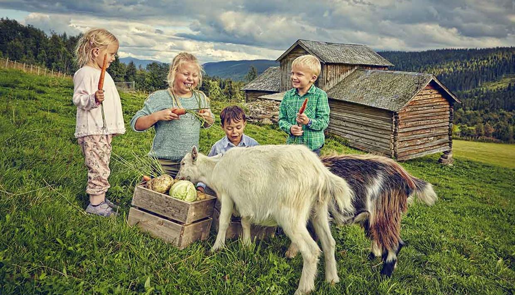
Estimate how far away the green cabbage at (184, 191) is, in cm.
375.0
